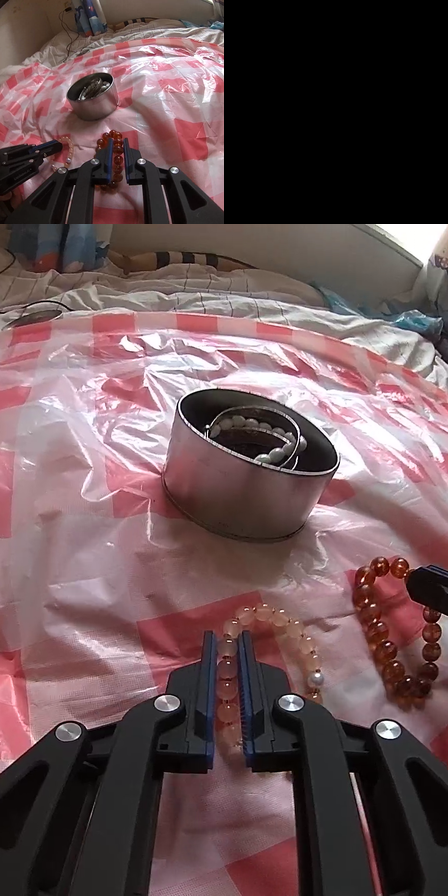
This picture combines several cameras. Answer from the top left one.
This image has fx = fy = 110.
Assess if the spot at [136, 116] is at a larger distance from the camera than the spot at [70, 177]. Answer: yes
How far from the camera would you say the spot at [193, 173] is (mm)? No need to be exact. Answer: 71 millimeters
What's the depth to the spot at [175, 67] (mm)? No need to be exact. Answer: 221 millimeters
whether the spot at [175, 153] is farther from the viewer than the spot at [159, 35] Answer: no
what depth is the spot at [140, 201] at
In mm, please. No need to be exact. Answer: 80 millimeters
